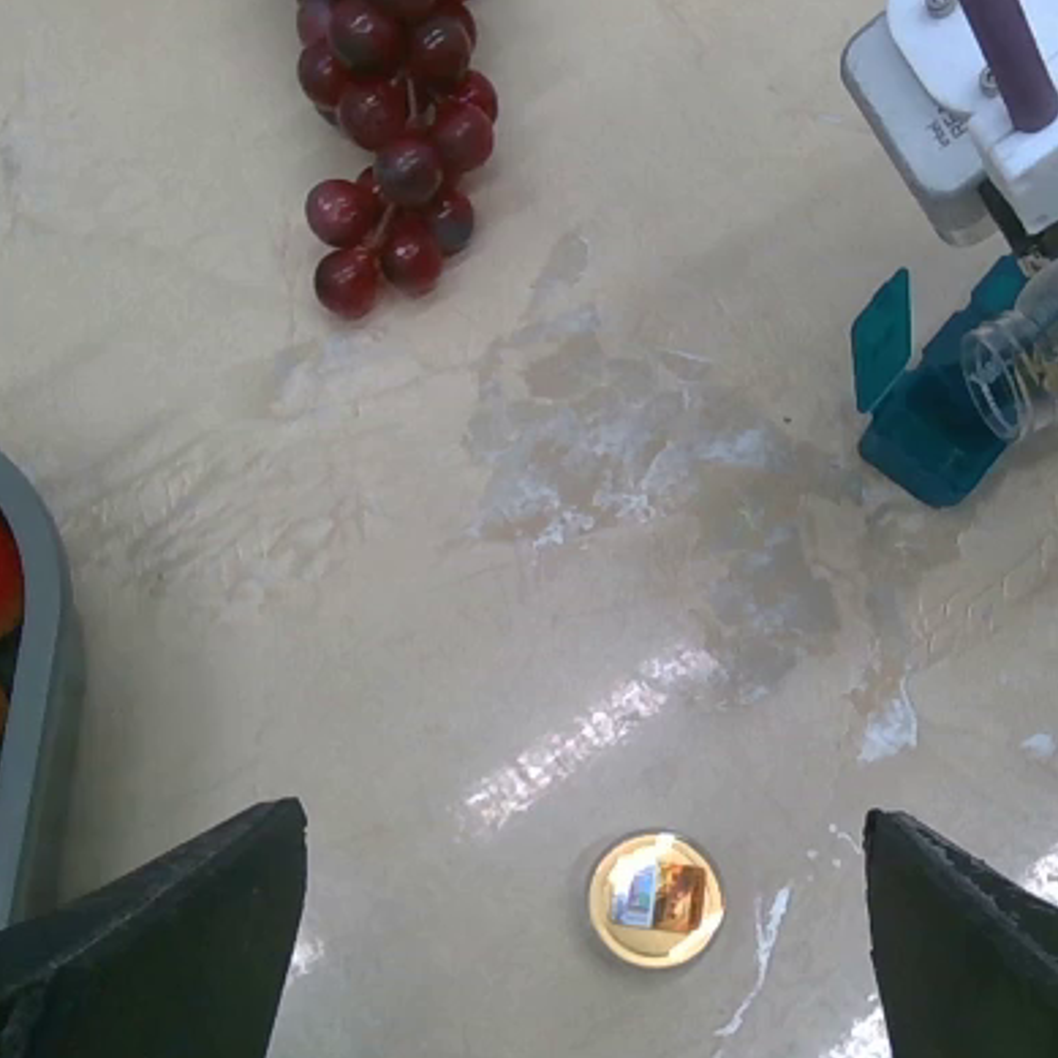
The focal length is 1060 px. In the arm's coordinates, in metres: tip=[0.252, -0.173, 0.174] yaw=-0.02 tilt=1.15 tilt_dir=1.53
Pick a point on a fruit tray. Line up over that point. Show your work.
Fruit tray: at (25, 730)
Going straight down, the gripper lands at: (578, 913)
Error right in the picture ≈ -0.128 m
Error up in the picture ≈ 0.035 m
Picture right, in the arm's axes = (cos(yaw), sin(yaw)) = (cos(-0.02), sin(-0.02)) = (1.000, -0.020)
Picture up, in the arm's axes = (-sin(yaw), cos(yaw)) = (0.020, 1.000)
Move = error right · picture right + error up · picture up = -0.128 · (1.000, -0.020) + 0.035 · (0.020, 1.000) = (-0.127, 0.038) m
New position = tip + move = (0.252, -0.173) + (-0.127, 0.038) = (0.125, -0.135) m
Length of the move = √((-0.127)² + 0.038²) = 0.133 m
Lined up already (within 0.02 m)? 0.133 ≥ 0.02, so no
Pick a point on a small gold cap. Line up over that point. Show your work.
Small gold cap: at (654, 898)
Going straight down, the gripper lands at: (578, 913)
Error right in the picture ≈ 0.020 m
Error up in the picture ≈ 0.003 m
Picture right, in the arm's axes = (cos(yaw), sin(yaw)) = (cos(-0.02), sin(-0.02)) = (1.000, -0.020)
Picture up, in the arm's axes = (-sin(yaw), cos(yaw)) = (0.020, 1.000)
Move = error right · picture right + error up · picture up = 0.020 · (1.000, -0.020) + 0.003 · (0.020, 1.000) = (0.020, 0.003) m
New position = tip + move = (0.252, -0.173) + (0.020, 0.003) = (0.272, -0.170) m
Length of the move = √(0.020² + 0.003²) = 0.02022 m
Lined up already (within 0.02 m)? 0.02022 ≥ 0.02, so no
